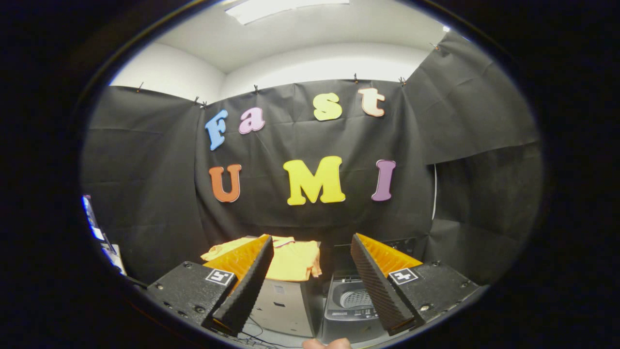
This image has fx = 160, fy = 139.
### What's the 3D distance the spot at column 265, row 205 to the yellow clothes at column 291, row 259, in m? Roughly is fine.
~0.59 m

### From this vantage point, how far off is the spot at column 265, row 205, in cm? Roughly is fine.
Around 98 cm.

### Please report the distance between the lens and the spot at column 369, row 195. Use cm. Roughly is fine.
Roughly 89 cm from the viewpoint.

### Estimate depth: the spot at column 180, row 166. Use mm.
846 mm from the camera.

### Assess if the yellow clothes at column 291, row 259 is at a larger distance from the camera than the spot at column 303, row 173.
no

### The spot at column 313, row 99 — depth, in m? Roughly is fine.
Looks like 0.93 m.

